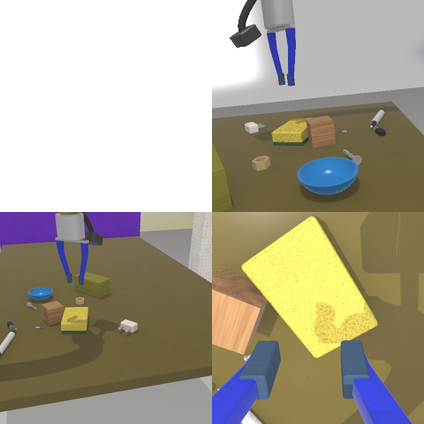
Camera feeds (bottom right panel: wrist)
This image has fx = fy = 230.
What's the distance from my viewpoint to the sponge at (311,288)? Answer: About 19 centimeters
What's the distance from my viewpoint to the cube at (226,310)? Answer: About 18 centimeters
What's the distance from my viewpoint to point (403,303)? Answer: About 22 centimeters
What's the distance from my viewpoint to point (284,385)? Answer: About 27 centimeters
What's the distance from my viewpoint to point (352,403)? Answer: About 28 centimeters
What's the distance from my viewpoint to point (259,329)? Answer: About 24 centimeters
